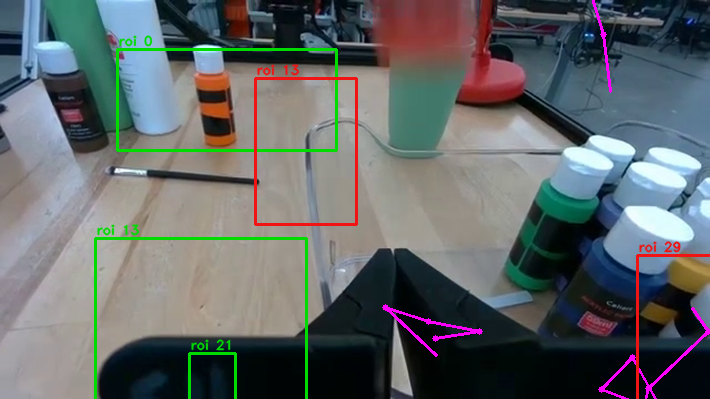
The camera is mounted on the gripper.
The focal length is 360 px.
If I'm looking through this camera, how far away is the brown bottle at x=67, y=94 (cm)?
about 32.8 cm
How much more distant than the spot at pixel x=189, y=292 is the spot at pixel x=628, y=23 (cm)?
about 209.5 cm
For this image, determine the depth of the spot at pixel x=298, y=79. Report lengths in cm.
about 59.3 cm
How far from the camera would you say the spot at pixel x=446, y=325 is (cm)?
about 6.2 cm
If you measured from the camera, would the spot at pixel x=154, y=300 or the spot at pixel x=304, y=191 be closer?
the spot at pixel x=154, y=300
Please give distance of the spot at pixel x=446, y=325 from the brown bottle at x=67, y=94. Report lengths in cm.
about 40.6 cm
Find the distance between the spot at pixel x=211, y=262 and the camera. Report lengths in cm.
about 25.9 cm
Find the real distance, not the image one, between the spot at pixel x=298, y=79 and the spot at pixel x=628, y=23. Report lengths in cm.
about 272.6 cm
